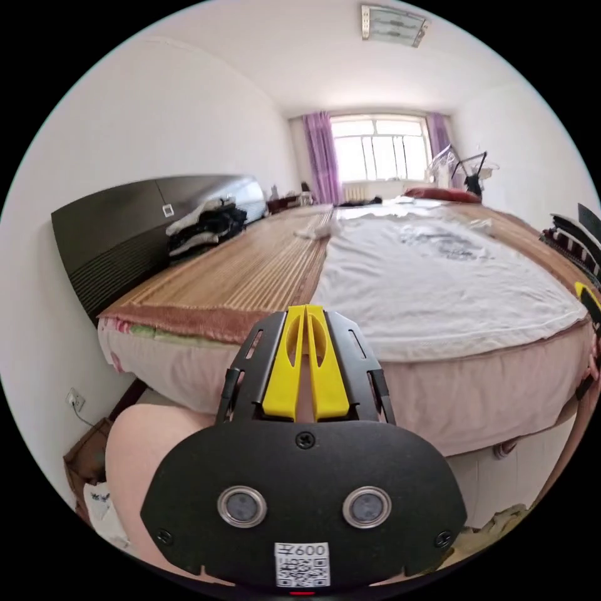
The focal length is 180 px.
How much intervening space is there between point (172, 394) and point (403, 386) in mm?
391

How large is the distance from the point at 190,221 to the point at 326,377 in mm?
1049

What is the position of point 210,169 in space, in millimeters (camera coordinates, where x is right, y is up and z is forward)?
(-915, 1332, 1292)

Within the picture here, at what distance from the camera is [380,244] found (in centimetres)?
43.6

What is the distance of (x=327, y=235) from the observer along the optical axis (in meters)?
0.611

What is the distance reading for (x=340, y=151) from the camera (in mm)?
3027

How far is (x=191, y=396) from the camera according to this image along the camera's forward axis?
0.242 meters

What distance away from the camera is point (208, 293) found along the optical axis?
35.8 centimetres

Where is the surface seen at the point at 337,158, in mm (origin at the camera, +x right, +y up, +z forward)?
(733, 3192, 3012)

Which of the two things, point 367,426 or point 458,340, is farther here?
point 458,340

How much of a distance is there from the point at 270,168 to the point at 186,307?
3.006 meters

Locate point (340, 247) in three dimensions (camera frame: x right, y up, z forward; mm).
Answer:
(99, 155, 453)

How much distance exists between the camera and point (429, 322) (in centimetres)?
17.5

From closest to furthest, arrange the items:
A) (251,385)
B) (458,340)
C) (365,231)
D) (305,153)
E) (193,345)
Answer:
(251,385) < (458,340) < (193,345) < (365,231) < (305,153)

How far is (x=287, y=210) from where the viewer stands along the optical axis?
6.727 ft

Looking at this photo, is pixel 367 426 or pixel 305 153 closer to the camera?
pixel 367 426

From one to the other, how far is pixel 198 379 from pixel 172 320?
13.5 cm

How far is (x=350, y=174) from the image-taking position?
327.5cm

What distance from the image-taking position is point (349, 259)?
37.2 cm

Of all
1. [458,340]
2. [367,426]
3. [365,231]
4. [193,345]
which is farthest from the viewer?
[365,231]

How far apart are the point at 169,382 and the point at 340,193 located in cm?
415.9

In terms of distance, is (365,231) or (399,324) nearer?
(399,324)

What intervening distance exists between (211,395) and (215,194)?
5.613 ft
